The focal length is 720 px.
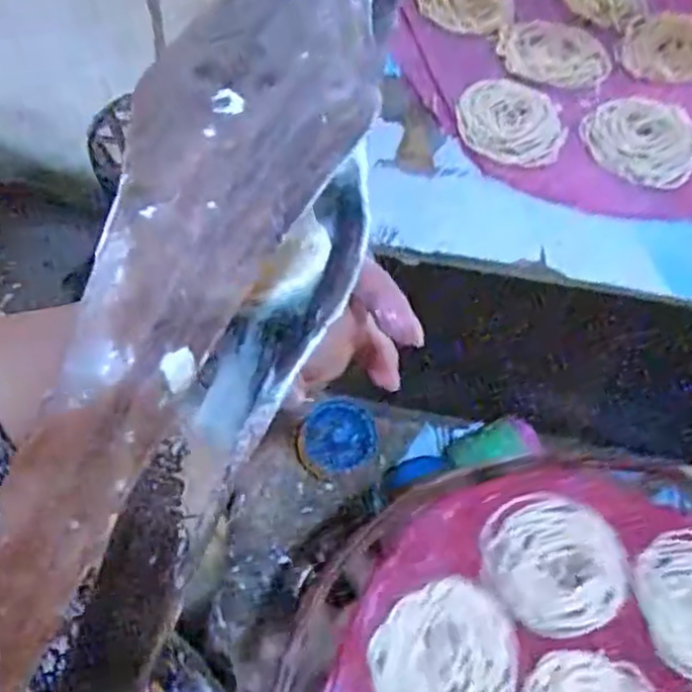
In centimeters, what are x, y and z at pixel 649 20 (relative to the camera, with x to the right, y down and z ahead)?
(21.7, -24.0, 59.6)

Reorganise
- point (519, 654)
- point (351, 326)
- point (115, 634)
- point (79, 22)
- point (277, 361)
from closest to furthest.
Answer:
point (115, 634), point (277, 361), point (351, 326), point (519, 654), point (79, 22)

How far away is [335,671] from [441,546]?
0.302 feet

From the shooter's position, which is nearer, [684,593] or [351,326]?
[351,326]

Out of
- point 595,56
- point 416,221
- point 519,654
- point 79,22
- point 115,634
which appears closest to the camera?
point 115,634

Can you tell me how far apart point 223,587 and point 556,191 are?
395 mm

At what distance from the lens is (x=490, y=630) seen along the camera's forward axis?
40.9 cm

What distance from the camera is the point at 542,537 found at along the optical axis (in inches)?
17.23

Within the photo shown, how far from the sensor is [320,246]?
24.8cm

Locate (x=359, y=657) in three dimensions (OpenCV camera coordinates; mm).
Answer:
(5, 169, 390)

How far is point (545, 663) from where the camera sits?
0.41m

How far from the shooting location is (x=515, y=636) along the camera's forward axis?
411 mm

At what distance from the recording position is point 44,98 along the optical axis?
1407mm

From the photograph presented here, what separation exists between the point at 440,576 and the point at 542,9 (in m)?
0.43

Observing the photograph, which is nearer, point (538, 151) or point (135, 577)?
point (135, 577)

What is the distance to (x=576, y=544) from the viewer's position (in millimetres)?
440

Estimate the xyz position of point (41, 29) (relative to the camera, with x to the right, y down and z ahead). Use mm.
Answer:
(-536, -555, 1215)

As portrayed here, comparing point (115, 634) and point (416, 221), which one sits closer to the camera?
point (115, 634)

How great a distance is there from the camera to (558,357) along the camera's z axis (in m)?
0.52

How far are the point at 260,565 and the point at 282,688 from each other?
0.22 metres

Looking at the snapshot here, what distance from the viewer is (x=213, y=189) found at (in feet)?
0.56

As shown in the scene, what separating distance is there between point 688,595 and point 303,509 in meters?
0.29

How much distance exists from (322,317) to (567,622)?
27.3cm
